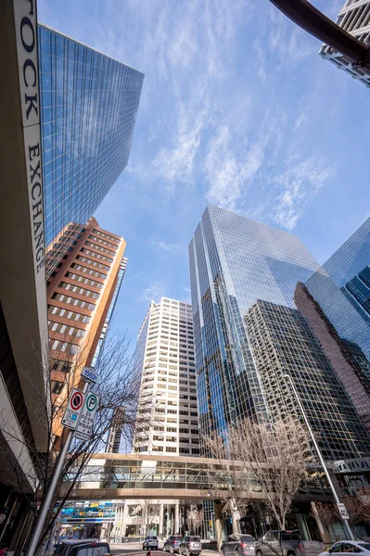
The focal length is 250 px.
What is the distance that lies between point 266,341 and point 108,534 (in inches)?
2489

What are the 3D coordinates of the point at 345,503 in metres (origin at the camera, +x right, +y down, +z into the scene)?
(21.28, 29.95, 33.53)

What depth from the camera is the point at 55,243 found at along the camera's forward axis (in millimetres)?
39031

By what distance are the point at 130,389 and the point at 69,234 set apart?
45379 mm

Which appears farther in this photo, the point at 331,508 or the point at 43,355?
the point at 331,508

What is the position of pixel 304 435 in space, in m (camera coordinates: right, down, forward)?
(17.26, 22.68, 36.47)

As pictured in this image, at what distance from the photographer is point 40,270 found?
9.88 m

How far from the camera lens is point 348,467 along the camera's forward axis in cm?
4447

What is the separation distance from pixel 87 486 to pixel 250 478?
18071 millimetres

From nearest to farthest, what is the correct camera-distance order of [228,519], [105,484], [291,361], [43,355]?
1. [43,355]
2. [105,484]
3. [228,519]
4. [291,361]

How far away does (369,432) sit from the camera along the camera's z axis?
208 ft

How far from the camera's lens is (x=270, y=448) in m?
28.6

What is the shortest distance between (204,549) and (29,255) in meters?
40.7

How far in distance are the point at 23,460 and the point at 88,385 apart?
11.2 m

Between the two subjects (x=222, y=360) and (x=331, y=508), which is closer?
(x=331, y=508)

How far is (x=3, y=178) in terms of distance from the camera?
704 centimetres

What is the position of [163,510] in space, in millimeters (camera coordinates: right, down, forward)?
(-5822, 63406, 69000)

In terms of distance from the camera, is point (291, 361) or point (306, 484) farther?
point (291, 361)

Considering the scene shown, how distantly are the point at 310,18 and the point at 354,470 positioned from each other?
194ft

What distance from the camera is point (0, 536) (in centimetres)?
1706

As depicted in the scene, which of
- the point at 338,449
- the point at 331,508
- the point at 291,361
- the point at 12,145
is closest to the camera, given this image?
the point at 12,145

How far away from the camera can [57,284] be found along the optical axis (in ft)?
149

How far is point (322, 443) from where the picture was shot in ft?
179
